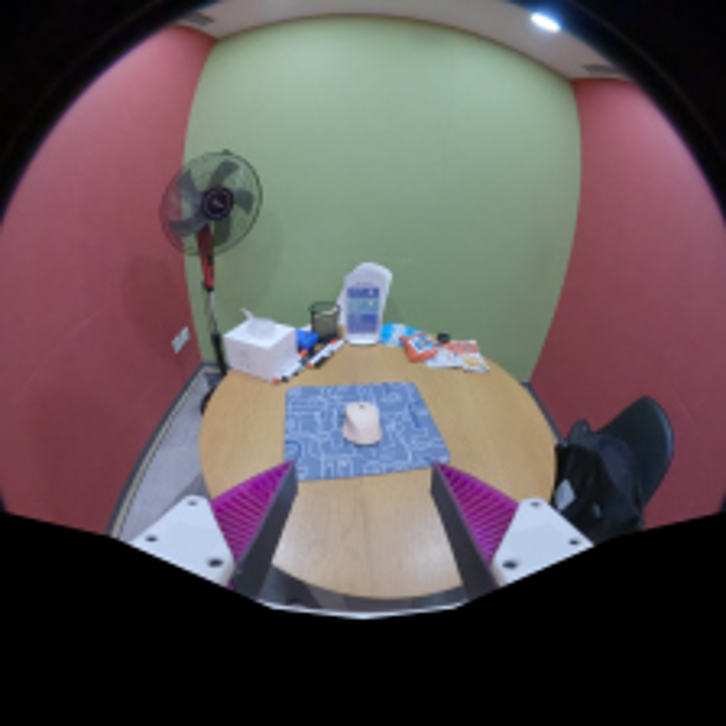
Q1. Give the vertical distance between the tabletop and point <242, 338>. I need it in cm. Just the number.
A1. 9.6

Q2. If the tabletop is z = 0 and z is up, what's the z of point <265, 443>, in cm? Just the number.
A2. 0.0

